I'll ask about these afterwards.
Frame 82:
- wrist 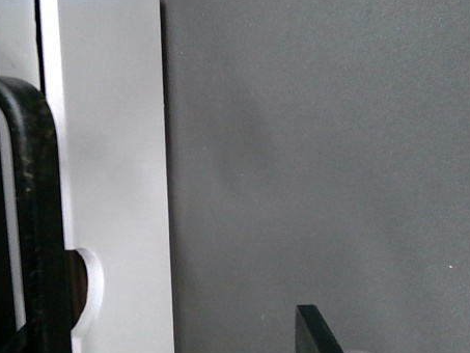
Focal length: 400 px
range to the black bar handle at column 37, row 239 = 110 millimeters
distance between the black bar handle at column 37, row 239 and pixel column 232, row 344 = 201 millimeters
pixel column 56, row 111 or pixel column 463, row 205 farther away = pixel column 463, row 205
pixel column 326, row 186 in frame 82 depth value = 249 millimeters
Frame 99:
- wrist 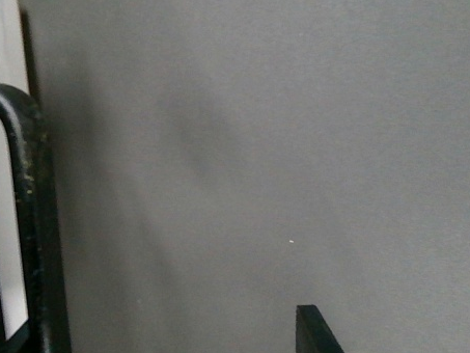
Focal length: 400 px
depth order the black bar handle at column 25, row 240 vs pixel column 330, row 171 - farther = pixel column 330, row 171
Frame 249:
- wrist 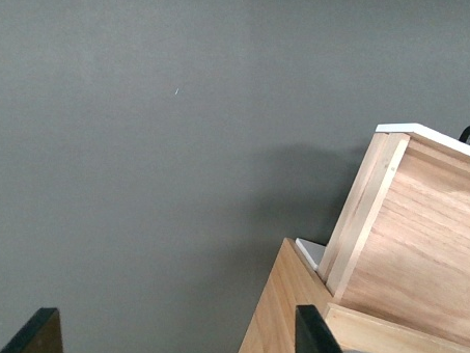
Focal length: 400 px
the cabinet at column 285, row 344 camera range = 448 millimeters
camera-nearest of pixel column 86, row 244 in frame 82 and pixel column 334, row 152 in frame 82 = pixel column 86, row 244 in frame 82
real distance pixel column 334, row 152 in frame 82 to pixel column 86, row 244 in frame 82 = 151 millimeters
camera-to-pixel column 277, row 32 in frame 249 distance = 535 millimeters
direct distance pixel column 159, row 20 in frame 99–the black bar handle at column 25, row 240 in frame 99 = 189 millimeters
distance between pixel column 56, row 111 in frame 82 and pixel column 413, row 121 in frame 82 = 189 millimeters
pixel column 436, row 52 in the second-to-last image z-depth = 241 millimeters
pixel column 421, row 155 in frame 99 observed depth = 249 millimeters
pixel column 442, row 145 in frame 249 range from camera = 393 millimeters
